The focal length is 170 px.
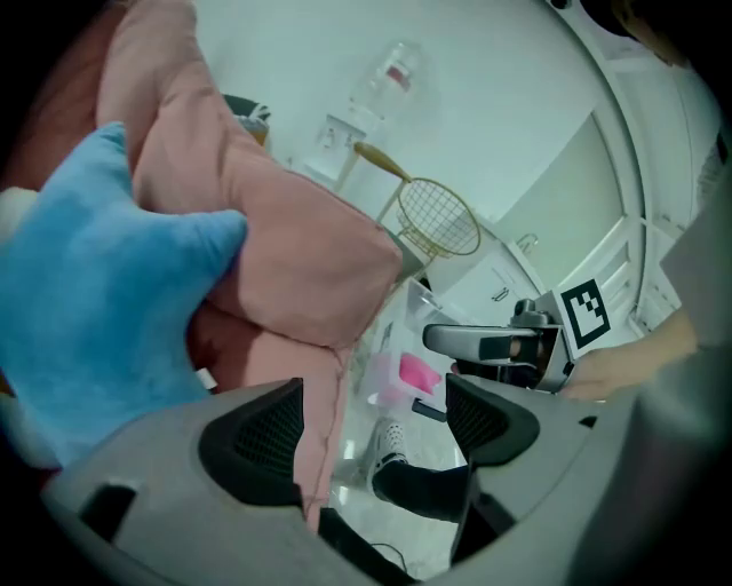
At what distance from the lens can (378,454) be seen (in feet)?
1.52

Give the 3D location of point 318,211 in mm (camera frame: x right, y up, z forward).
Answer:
(-54, 85, 160)

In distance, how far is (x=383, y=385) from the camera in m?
0.54

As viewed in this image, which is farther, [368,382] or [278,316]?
[368,382]

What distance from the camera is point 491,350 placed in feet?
0.42

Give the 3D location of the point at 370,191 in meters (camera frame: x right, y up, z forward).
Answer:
(-0.013, 0.738, 1.124)

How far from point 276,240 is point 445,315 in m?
1.03

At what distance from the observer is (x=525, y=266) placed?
2.736 ft

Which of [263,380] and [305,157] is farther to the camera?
[305,157]

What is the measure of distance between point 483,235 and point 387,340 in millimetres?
893

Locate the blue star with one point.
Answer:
(92, 287)

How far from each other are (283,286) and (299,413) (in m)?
0.13

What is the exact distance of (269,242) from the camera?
155 millimetres

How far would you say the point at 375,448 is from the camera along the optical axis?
49.7cm

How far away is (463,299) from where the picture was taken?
107.8 centimetres

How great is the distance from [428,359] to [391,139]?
140.5 centimetres

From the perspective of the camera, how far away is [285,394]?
0.06m

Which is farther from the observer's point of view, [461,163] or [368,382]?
[461,163]
